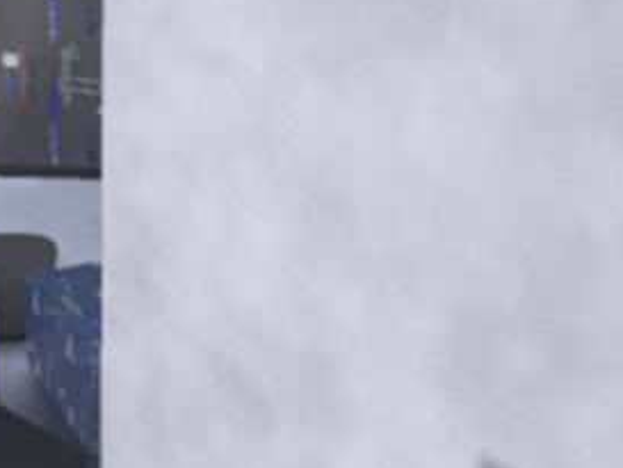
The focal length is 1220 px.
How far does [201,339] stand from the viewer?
508 millimetres

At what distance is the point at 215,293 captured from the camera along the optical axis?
19.41 inches

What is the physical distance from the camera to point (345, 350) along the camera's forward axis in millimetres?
451

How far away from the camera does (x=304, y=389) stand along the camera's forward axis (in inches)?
18.62
